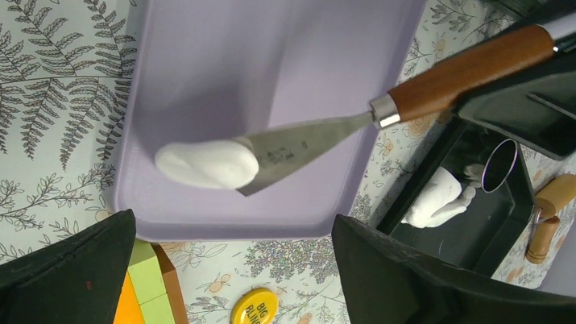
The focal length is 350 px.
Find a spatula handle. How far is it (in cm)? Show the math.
Pixel: (511, 52)
Opposite edges: (462, 52), (479, 85)
Size in the image = √((479 − 462)² + (85 − 52)²) = 37 px
Actual size ≈ 2.0 cm
Depth = focal length × actual size ÷ size in the image = 350 × 2.0 ÷ 37 = 18.9 cm
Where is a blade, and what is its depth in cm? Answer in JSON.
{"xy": [286, 147], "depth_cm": 19.4}
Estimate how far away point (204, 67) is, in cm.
21.9
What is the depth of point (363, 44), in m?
0.280
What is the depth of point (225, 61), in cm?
22.5
